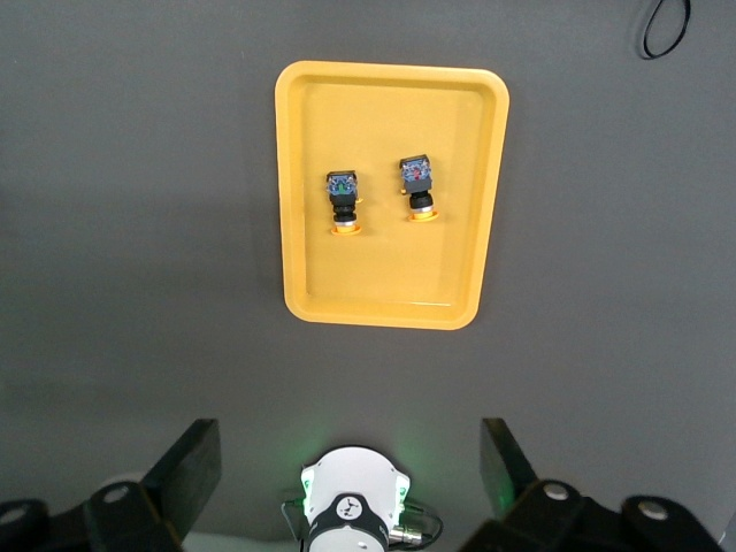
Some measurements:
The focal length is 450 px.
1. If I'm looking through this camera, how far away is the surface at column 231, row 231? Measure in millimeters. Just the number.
610
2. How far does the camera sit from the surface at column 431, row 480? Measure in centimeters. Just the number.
78
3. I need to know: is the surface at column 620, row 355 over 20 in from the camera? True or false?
True.
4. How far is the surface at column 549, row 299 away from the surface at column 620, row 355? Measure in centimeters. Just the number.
15
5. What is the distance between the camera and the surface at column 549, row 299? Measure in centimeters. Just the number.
63
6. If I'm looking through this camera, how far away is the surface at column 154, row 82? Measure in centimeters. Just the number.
54
